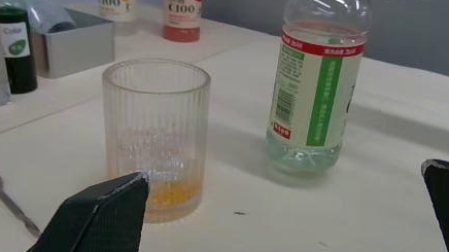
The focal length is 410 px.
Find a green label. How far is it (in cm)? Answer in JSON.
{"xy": [330, 68], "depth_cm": 29.3}
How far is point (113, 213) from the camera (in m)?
0.08
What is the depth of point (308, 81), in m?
0.30
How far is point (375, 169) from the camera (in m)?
0.37
